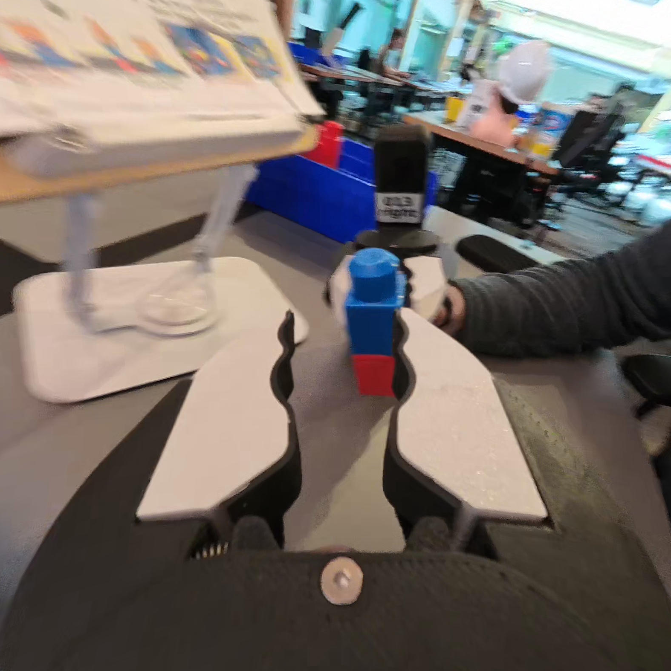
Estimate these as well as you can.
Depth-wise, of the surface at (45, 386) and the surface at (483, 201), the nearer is the surface at (45, 386).
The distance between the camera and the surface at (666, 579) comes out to 0.246 meters.
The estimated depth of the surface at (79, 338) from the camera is 0.291 meters.
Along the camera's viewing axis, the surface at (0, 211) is 0.405 meters out.
